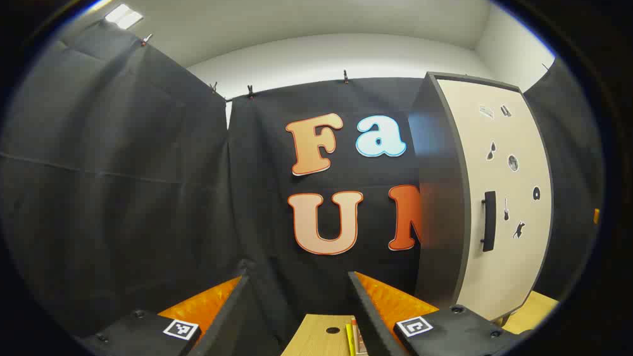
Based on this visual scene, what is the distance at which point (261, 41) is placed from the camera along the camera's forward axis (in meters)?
1.548

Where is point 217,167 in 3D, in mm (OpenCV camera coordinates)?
(-467, -60, 875)

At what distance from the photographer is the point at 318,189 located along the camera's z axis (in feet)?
2.992

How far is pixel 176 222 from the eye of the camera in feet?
1.790

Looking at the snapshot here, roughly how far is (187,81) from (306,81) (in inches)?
27.04

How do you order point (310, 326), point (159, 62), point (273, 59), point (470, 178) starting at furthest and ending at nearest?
point (273, 59) > point (310, 326) > point (159, 62) > point (470, 178)

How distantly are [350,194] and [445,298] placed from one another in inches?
24.16

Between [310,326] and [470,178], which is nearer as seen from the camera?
[470,178]

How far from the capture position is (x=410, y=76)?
1047 mm

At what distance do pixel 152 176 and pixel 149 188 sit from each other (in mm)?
45

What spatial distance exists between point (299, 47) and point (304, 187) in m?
1.439

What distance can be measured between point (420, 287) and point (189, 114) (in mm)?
1203

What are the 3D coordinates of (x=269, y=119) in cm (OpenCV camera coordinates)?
(-24.4, -36.0, 102.6)

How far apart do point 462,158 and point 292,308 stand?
108.1cm

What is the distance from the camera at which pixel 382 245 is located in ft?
2.641

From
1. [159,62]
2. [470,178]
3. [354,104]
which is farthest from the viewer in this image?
[354,104]

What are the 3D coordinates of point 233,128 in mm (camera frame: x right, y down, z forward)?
(-449, -313, 1019)

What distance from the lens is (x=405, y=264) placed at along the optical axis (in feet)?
2.518

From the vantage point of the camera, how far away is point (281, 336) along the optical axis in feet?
2.768

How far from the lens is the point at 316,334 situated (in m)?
0.615

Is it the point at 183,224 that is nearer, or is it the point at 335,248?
the point at 183,224

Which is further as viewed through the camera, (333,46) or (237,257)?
(333,46)

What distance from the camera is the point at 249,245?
89.5 centimetres
